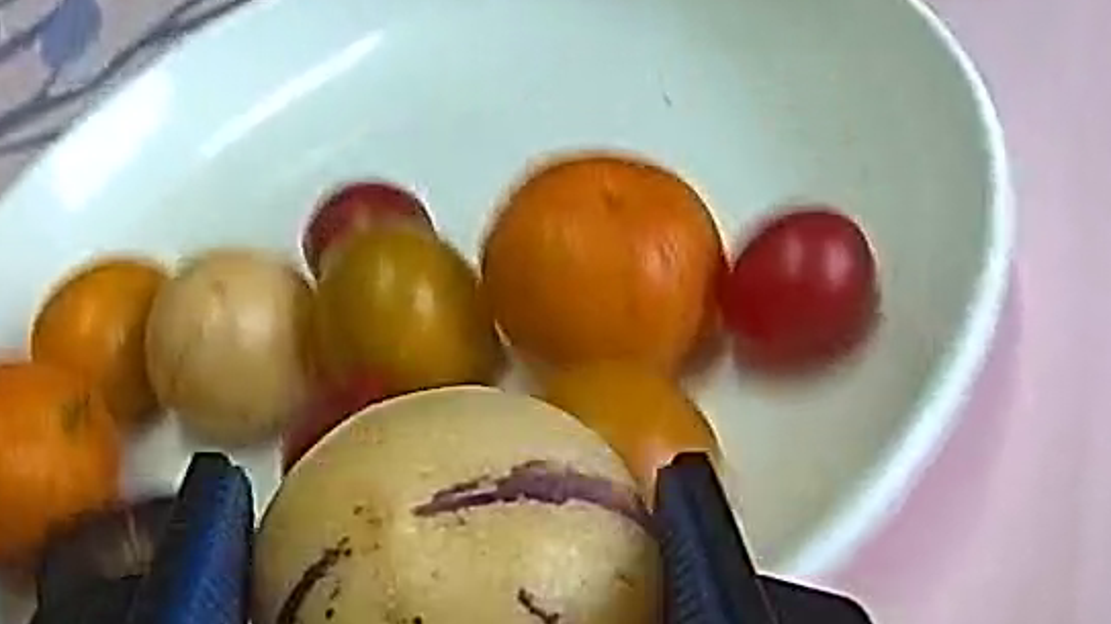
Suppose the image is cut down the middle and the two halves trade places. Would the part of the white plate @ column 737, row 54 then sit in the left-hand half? yes
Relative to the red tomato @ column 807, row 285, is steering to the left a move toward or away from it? away from
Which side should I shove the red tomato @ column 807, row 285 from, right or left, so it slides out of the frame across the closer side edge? left
